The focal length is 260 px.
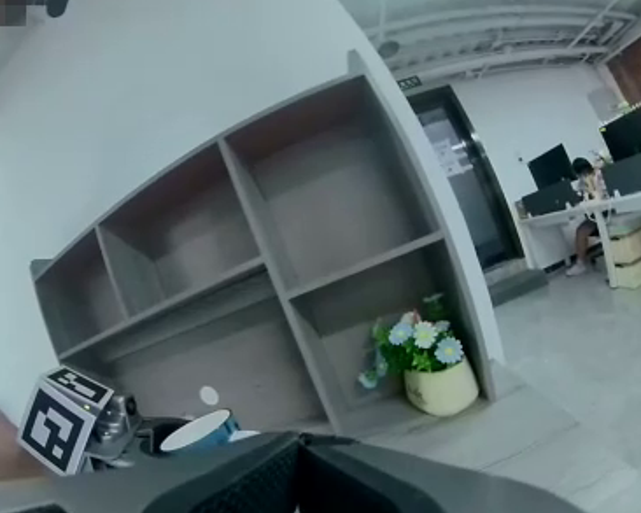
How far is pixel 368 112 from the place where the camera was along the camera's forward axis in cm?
47.2

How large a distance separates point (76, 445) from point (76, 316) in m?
0.66

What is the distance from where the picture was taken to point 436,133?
3.25m

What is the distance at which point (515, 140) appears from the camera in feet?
10.01

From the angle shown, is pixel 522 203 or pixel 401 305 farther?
pixel 522 203

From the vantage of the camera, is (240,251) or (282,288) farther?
(240,251)

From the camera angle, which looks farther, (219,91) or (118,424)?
(219,91)

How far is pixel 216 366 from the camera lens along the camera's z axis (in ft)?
1.75

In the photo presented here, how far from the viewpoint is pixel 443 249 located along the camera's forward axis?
384mm

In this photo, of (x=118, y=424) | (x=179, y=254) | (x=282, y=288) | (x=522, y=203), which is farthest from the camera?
(x=522, y=203)

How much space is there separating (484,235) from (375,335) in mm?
3389

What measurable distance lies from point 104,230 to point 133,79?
0.49 m

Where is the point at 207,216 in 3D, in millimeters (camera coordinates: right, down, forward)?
(-243, -92, 544)

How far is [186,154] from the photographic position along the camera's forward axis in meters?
0.41

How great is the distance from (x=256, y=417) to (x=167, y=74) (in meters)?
0.91

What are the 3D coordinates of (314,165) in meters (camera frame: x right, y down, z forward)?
(-0.011, -0.184, 0.525)

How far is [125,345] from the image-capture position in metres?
0.55

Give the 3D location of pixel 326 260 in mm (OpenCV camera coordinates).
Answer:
(12, 6, 517)

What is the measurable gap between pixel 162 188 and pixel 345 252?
0.38m

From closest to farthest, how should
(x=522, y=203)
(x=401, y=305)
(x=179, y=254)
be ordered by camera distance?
(x=401, y=305) → (x=179, y=254) → (x=522, y=203)

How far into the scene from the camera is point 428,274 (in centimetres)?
49.1

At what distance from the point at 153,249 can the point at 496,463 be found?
0.75 m

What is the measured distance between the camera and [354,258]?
51.2 centimetres
